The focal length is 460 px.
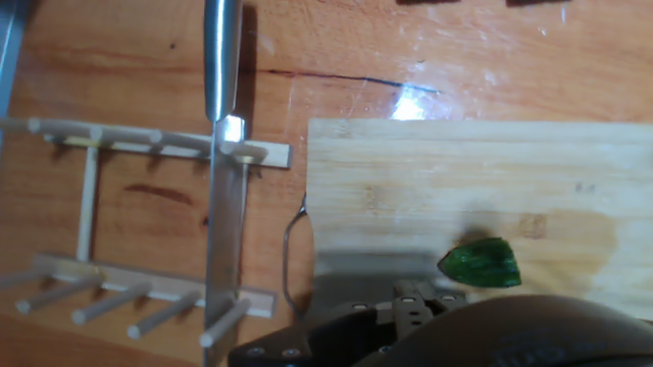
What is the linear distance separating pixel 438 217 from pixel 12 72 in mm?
399

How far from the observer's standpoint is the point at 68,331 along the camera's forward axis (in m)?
0.413

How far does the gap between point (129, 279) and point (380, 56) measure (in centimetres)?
28.3

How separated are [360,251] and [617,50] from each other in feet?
0.867

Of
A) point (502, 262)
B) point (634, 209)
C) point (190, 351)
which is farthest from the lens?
point (190, 351)

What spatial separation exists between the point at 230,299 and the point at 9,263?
22.2 centimetres

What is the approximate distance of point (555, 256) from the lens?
1.176ft

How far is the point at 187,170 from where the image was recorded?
404 millimetres

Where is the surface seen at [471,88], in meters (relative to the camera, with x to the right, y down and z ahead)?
(0.115, -0.081, 0.383)

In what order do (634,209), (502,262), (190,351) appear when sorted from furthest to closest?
1. (190,351)
2. (634,209)
3. (502,262)

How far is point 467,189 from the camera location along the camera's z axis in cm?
36.5

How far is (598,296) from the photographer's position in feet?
1.165

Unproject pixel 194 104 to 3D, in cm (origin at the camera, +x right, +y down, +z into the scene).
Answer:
(-12.1, -7.1, 40.3)

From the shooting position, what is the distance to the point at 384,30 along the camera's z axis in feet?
1.279

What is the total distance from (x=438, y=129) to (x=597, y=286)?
0.560 feet

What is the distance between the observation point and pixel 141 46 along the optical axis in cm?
40.7

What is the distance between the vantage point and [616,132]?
1.166 feet

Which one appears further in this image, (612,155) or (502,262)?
(612,155)

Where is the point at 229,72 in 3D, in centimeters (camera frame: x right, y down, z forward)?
(-6.7, -7.3, 29.9)

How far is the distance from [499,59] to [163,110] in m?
0.289

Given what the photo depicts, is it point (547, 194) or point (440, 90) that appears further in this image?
point (440, 90)

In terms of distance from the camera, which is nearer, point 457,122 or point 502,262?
point 502,262

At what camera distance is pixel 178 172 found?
0.404 m
